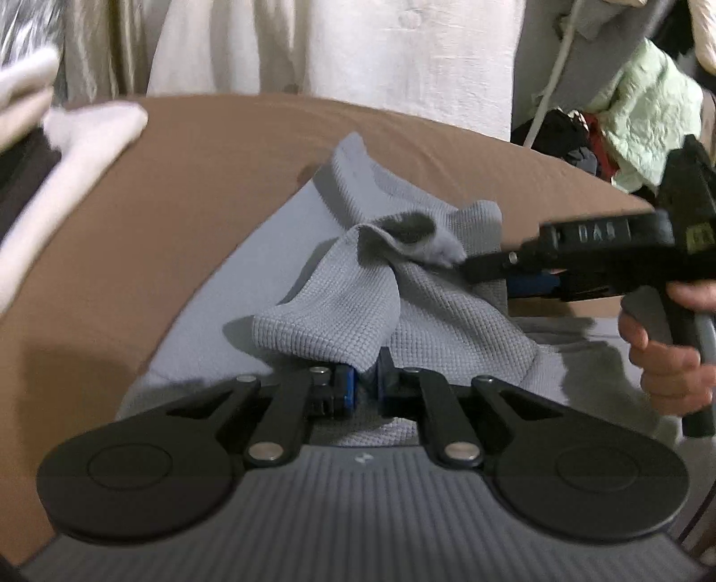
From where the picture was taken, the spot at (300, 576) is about 36 millimetres away.
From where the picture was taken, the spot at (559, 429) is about 65 millimetres away.
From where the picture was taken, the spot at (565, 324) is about 199 millimetres away.
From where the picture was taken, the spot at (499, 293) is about 178 millimetres away.
